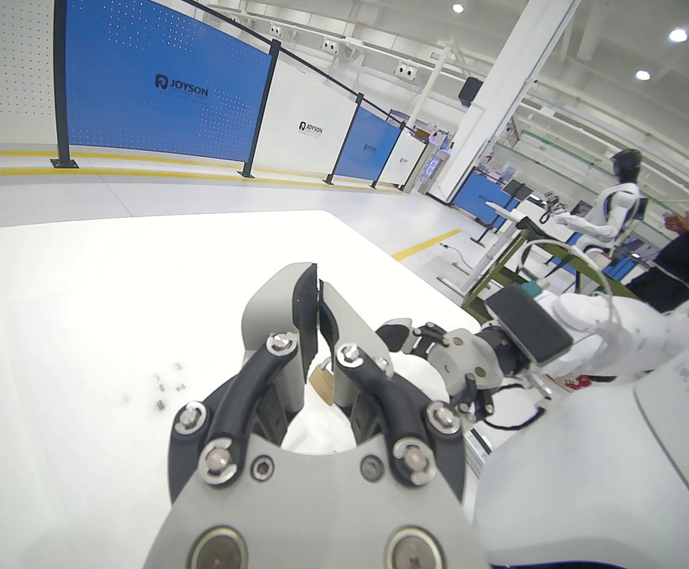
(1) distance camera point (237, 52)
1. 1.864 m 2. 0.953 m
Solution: 1. 1.864 m
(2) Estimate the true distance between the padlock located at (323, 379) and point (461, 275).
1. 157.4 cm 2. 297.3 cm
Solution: 2. 297.3 cm
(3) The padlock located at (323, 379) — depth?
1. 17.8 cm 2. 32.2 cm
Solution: 2. 32.2 cm
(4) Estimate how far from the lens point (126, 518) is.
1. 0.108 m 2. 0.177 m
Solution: 2. 0.177 m
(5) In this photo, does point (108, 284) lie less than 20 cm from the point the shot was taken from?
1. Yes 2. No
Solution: 2. No
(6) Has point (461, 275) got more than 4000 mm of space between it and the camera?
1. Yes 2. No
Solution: 2. No
